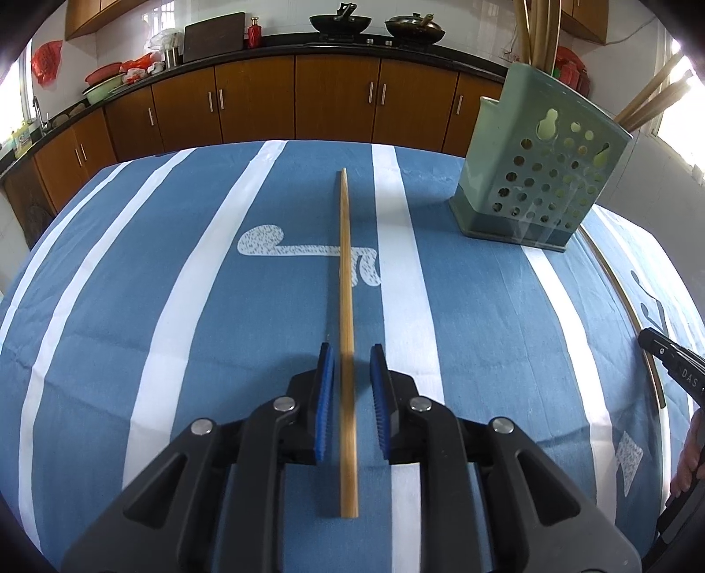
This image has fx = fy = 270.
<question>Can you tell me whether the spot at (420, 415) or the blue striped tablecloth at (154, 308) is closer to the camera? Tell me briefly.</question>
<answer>The closer one is the spot at (420, 415).</answer>
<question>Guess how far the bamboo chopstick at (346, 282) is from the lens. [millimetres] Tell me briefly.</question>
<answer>Close to 159 mm.</answer>
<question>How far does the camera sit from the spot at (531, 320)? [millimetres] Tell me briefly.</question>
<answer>I'd say 153 mm.</answer>
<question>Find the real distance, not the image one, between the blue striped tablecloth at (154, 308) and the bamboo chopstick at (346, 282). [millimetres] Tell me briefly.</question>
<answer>My estimate is 124 mm.</answer>
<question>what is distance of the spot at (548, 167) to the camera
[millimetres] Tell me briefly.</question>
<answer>Estimated at 145 mm.</answer>
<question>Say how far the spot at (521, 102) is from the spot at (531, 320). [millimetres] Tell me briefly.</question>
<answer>About 143 mm apart.</answer>
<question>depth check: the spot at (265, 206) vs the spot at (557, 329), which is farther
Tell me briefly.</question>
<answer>That's the spot at (265, 206).</answer>
